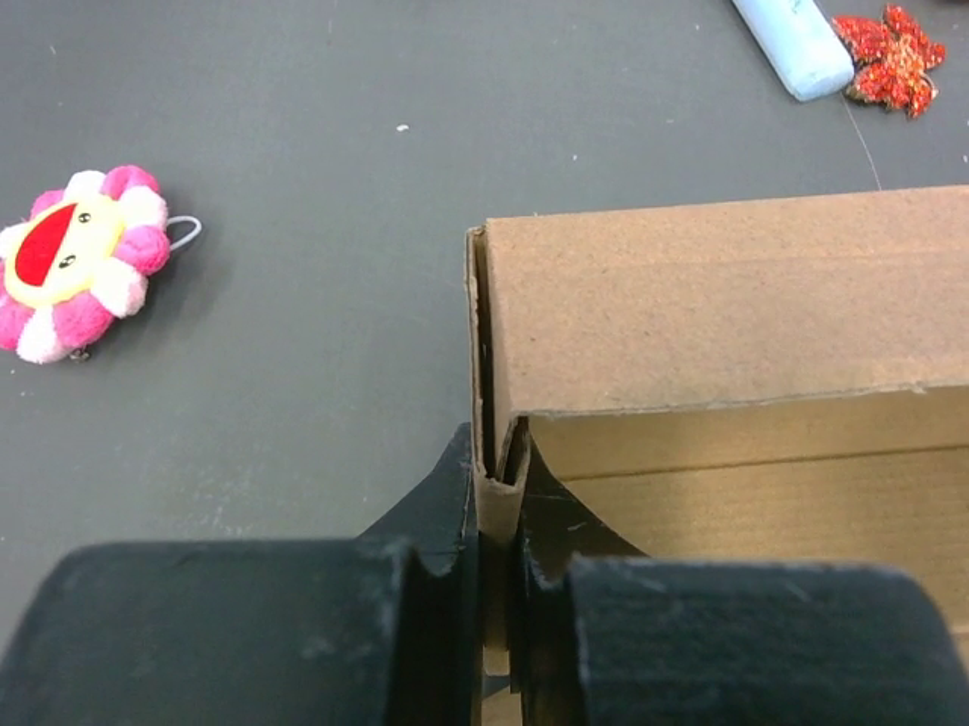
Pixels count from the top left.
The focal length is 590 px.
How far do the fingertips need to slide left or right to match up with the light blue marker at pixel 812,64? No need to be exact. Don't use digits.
Eleven centimetres to the right.

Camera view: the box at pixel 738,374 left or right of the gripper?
Right.

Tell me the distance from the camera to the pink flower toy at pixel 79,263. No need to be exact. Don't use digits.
Seventeen centimetres.

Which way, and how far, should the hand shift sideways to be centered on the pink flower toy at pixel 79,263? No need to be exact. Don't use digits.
Twelve centimetres to the left.

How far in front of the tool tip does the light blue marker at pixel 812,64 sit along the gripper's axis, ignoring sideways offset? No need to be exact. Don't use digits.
Fourteen centimetres.

